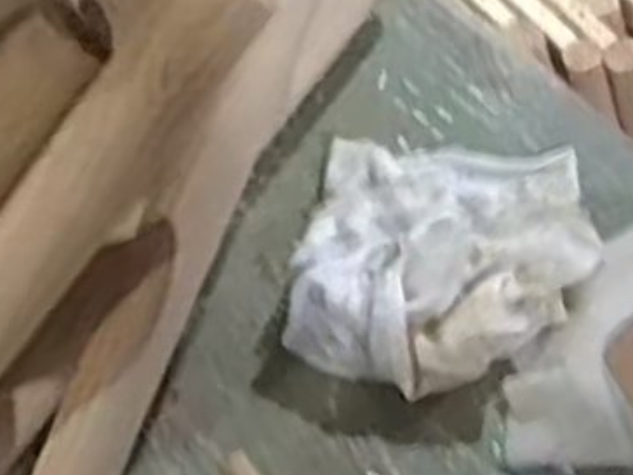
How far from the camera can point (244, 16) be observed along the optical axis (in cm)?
48.6

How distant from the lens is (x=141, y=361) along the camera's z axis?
55.2cm

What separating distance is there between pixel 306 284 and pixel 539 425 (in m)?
0.137

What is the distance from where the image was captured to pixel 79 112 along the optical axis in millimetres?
510

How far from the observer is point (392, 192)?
68.1 centimetres

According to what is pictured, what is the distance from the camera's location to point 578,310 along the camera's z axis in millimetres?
628

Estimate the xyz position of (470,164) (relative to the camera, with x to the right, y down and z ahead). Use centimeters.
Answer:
(8.8, -4.1, 70.9)

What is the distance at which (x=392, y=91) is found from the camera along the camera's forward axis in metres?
0.764

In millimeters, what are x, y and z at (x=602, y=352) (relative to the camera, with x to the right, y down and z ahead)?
(142, 57, 608)

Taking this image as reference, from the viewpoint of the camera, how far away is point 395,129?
0.758 metres

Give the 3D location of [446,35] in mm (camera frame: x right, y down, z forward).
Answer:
(80, -121, 766)

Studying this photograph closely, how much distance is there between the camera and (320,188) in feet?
2.310

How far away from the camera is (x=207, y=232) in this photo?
0.568 m
